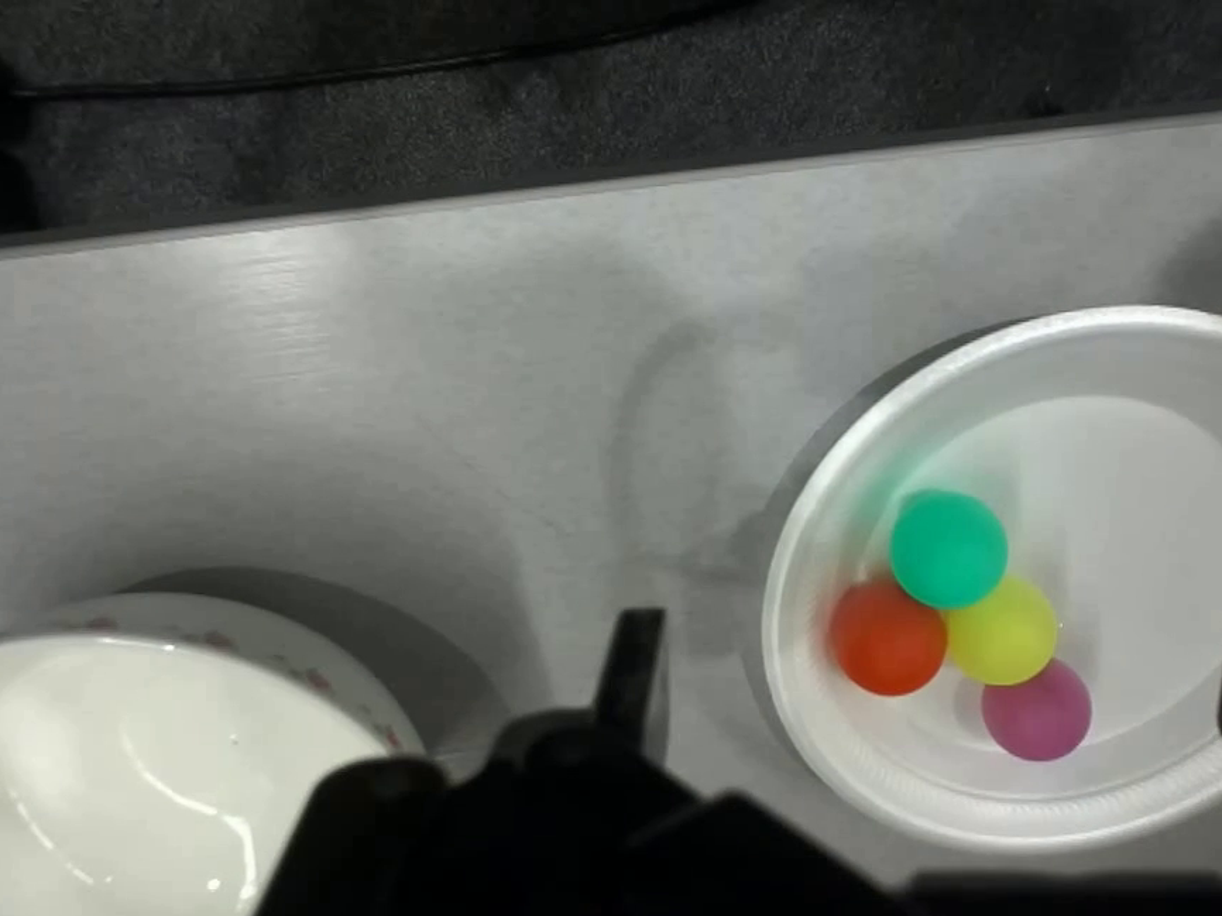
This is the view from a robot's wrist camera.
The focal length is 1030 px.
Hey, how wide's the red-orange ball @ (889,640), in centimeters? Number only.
4.1
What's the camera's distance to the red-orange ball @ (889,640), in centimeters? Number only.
34.9
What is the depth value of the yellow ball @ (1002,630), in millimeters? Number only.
356
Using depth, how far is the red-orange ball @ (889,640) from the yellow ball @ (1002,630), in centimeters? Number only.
4.0
